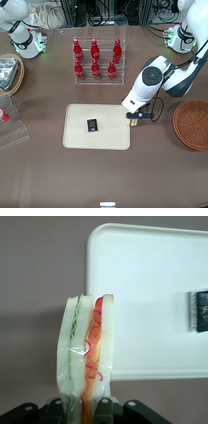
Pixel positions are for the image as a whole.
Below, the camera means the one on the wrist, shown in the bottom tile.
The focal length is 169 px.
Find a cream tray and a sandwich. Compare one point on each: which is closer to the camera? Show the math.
Cream tray: at (148, 268), depth ≈ 29.7 cm
Sandwich: at (86, 354), depth ≈ 11.9 cm
Depths: 11.9 < 29.7
Closer: sandwich
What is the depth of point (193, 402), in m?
0.350
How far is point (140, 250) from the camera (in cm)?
29.2
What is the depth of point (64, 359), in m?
0.119
